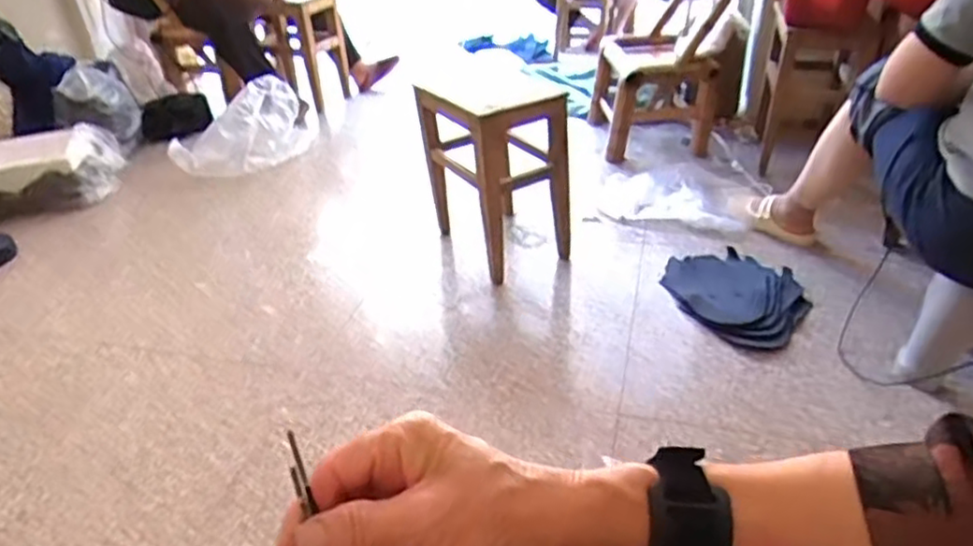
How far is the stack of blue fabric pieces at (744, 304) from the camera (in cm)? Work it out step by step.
Edges: (665, 267), (803, 319)
Actual span: about 31.9 cm
Span in the image = sqrt((803 - 665)^2 + (319 - 267)^2) = 147 px
Focal length: about 690 px
Depth = focal length * actual span / span in the image = 690 * 31.9 / 147 = 149.7 cm
